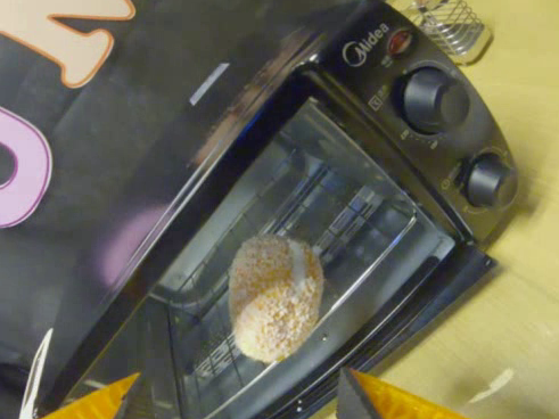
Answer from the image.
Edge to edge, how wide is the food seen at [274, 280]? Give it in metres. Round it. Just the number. 0.05
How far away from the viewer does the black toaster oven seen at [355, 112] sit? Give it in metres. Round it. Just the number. 0.15
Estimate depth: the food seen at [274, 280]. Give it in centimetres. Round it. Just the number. 20
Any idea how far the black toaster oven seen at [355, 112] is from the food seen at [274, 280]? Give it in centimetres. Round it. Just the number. 11
